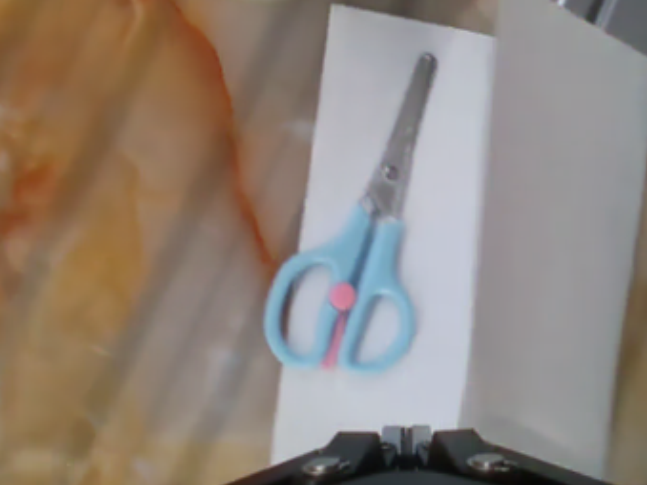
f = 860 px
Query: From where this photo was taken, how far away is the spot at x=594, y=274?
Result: 14 inches
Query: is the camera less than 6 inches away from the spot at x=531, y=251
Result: No
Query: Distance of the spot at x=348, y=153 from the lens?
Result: 13 inches
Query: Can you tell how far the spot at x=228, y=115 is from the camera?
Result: 13 inches
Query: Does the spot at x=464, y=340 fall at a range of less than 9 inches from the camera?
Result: No
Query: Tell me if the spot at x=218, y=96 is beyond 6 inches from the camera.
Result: Yes
